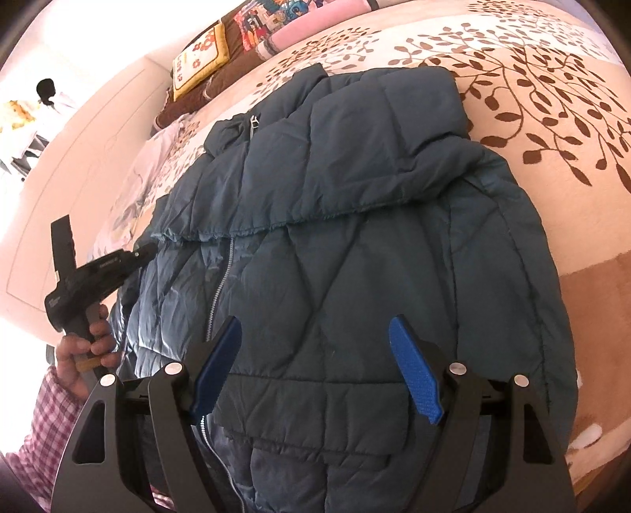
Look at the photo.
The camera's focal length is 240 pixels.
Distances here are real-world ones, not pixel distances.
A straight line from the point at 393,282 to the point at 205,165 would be 0.367 m long.
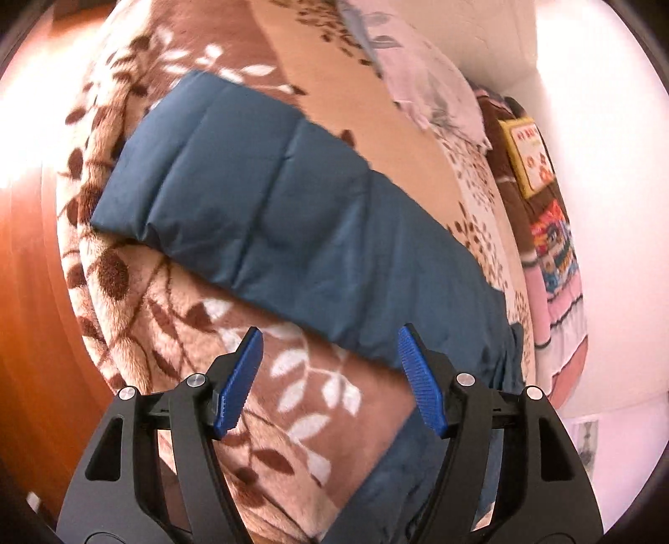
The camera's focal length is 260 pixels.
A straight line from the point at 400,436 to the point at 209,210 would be 0.189 m long.
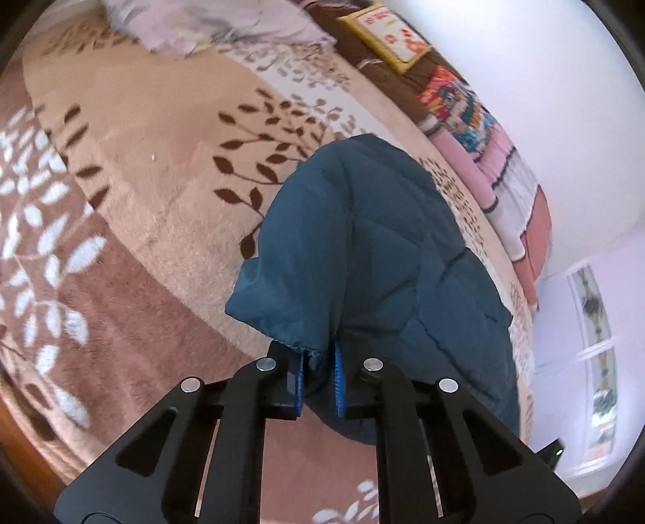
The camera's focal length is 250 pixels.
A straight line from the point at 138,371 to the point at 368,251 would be 0.193 m long.
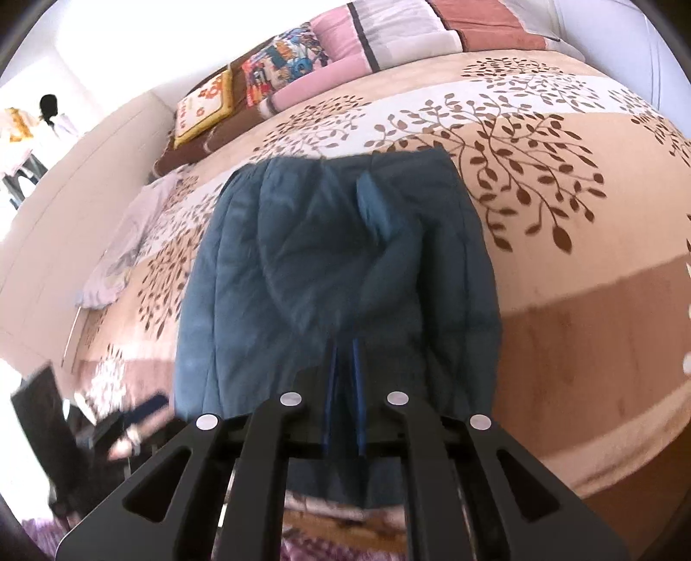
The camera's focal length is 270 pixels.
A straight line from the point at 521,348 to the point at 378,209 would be 0.161 m long.
